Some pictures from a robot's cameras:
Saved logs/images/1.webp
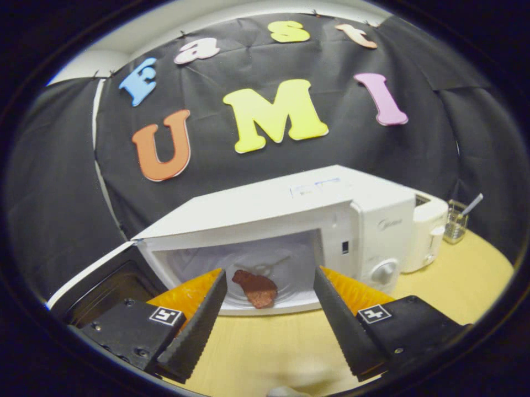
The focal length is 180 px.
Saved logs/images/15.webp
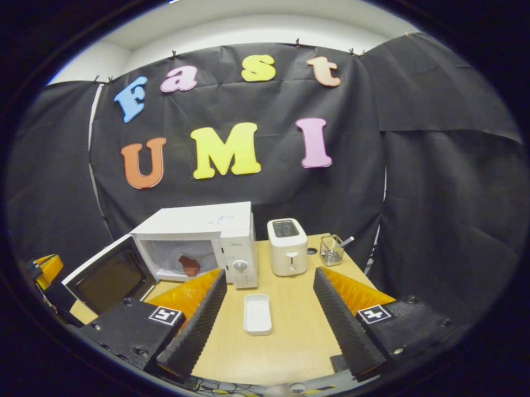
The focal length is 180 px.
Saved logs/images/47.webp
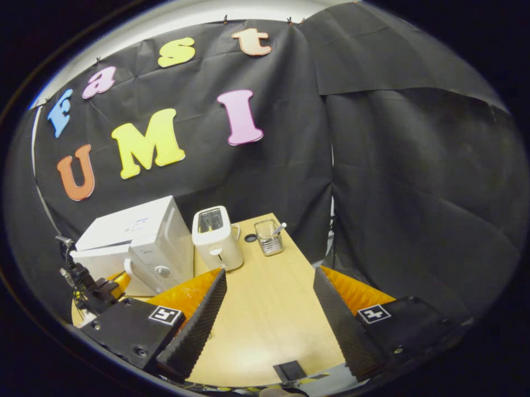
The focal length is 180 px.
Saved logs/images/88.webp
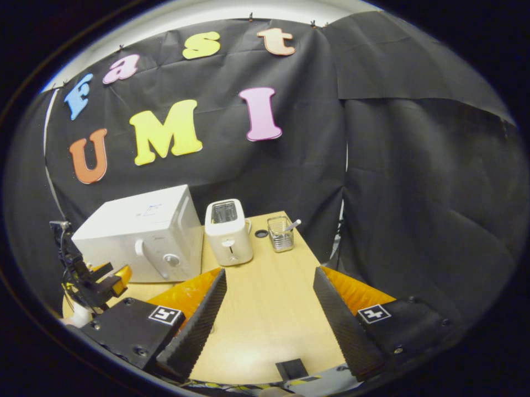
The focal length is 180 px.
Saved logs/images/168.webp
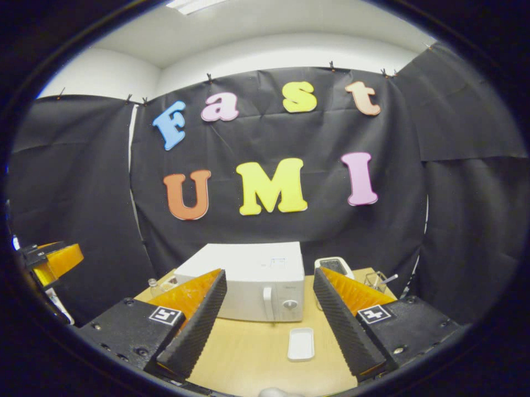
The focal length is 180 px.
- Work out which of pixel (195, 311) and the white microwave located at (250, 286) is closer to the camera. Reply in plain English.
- That would be pixel (195, 311).
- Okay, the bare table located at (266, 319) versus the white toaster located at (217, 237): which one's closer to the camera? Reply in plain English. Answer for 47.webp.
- Closer: the bare table
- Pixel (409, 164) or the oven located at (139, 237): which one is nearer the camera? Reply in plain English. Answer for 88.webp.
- It looks like the oven located at (139, 237) is nearer.
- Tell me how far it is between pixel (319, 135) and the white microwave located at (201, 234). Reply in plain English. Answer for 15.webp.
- Approximately 79.0 cm.
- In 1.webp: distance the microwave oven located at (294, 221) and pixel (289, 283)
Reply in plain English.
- That's roughly 20.9 cm.
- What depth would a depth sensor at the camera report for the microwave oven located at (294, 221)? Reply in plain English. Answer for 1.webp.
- 19.4 cm.
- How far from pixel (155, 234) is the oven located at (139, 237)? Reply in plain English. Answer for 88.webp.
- Around 5.3 cm, point to point.
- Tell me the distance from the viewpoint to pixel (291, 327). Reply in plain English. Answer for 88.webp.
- 29.8 cm.
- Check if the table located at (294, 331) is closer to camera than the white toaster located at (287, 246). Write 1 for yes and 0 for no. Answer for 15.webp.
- 1
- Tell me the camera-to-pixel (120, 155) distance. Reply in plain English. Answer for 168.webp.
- Roughly 74.1 cm from the viewpoint.
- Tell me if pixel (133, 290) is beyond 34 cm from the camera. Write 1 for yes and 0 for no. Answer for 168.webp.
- 1
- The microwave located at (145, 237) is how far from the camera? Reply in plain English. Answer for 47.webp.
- 35.4 cm or so.
